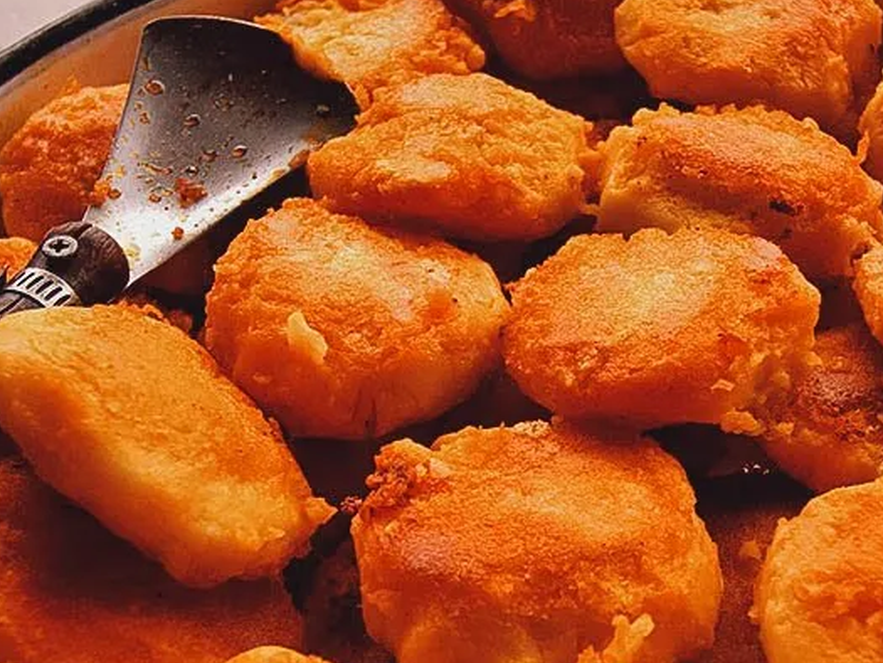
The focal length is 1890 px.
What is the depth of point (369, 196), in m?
0.455
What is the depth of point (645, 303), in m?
0.426
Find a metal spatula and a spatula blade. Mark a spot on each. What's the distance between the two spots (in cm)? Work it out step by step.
Metal spatula: at (145, 216), depth ≈ 46.3 cm
Spatula blade: at (207, 132), depth ≈ 48.3 cm
Difference in the image plane ≈ 2.7 cm
Depth difference = 48.3 - 46.3 = 2.0 cm
Total distance = √(difference in the image plane² + depth difference²) = √(2.7² + 2.0²) = 3.4 cm
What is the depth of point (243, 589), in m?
0.410
